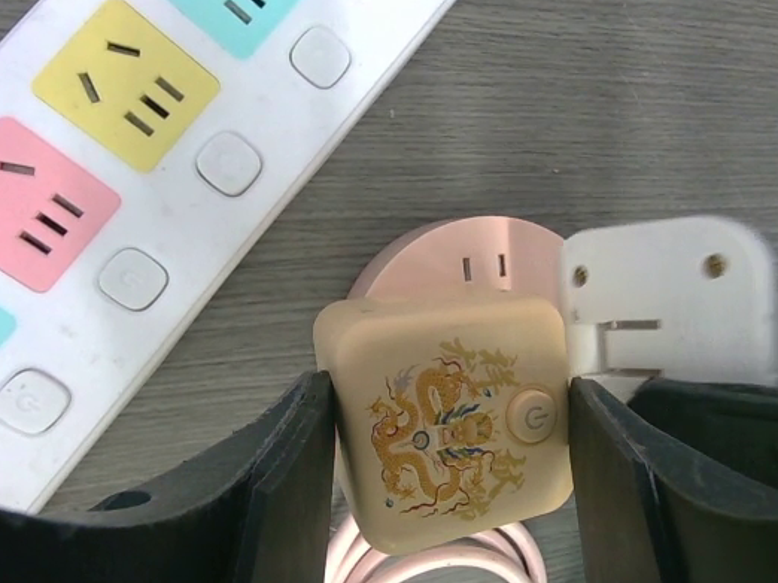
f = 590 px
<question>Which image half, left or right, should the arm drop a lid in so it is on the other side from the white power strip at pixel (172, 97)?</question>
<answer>Right.</answer>
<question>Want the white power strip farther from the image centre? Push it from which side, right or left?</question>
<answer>Right.</answer>
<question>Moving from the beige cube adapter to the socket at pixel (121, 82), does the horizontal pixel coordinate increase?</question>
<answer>No.</answer>
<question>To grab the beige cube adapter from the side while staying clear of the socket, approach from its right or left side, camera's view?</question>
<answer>Right.</answer>
